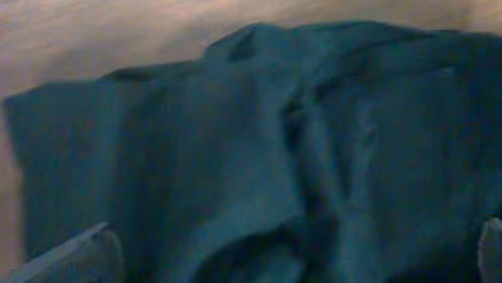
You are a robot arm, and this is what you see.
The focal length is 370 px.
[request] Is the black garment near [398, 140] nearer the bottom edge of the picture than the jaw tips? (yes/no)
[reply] No.
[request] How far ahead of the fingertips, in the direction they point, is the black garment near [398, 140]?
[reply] The along-axis distance from the fingertips to the black garment near [398, 140] works out to 156 mm.
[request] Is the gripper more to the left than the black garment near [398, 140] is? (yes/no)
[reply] Yes.
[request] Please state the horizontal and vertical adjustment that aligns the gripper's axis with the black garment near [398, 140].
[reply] The sideways and vertical offset from the gripper's axis to the black garment near [398, 140] is 67 mm right and 64 mm down.
